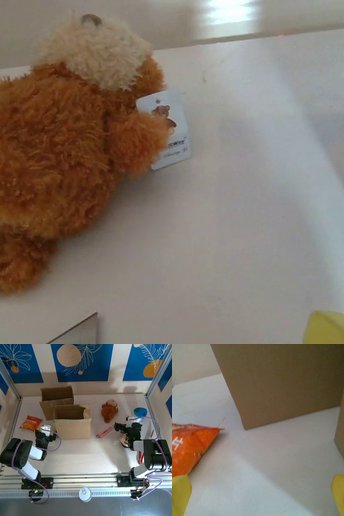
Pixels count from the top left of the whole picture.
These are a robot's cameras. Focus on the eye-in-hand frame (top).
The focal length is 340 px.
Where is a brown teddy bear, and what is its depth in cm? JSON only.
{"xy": [48, 155], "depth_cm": 17.4}
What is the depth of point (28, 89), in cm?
19.1
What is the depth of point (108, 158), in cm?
20.5
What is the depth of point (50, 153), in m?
0.178
